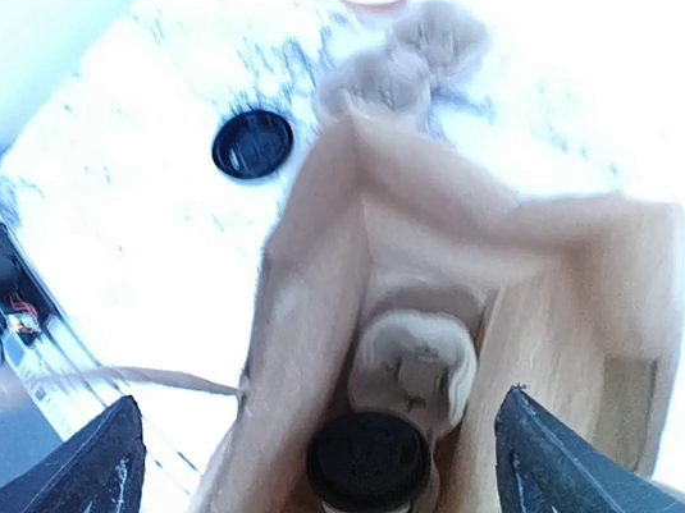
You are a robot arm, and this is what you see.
Prompt: Give the depth of the black lid near 370,458 relative to the camera. No need to be exact.
Response: The black lid near 370,458 has a depth from the camera of 11 inches.

Prompt: Need to know: does aligning with the black lid near 370,458 require a leftward move of the jaws?
Response: nope

